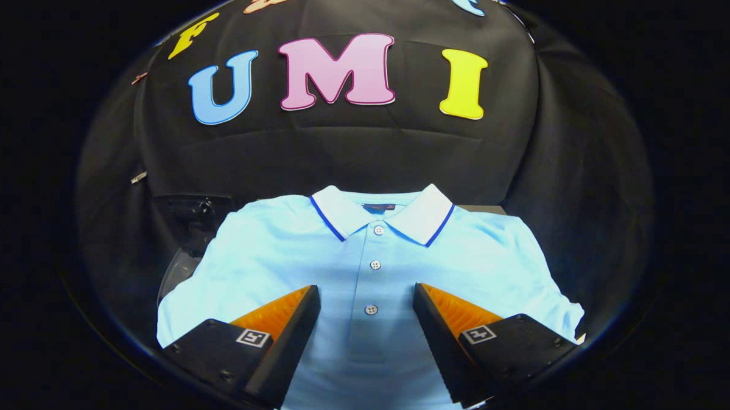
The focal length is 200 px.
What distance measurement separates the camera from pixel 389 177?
2.266 ft

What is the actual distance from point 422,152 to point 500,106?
35.3cm

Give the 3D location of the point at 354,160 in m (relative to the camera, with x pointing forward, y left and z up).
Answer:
(0.654, 0.035, 0.170)

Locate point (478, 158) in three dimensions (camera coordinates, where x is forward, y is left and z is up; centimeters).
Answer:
(61.1, -40.1, 19.2)

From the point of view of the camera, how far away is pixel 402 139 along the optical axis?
601mm

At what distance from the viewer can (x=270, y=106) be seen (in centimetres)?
52.3

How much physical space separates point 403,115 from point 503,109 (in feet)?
1.17

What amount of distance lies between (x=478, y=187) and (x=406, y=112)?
42.4cm

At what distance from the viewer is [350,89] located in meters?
0.50

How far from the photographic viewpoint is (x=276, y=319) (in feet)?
0.29

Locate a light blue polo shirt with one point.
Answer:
(368, 267)

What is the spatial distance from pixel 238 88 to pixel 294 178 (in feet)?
1.49

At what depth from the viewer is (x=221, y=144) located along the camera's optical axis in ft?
1.88

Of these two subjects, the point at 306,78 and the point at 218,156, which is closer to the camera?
the point at 306,78

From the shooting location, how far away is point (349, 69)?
1.501 feet

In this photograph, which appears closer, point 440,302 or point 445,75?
point 440,302

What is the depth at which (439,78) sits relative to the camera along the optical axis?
454 millimetres

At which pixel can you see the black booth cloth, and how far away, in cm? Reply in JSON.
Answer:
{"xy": [362, 151], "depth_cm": 63.3}

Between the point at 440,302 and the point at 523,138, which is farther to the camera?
the point at 523,138
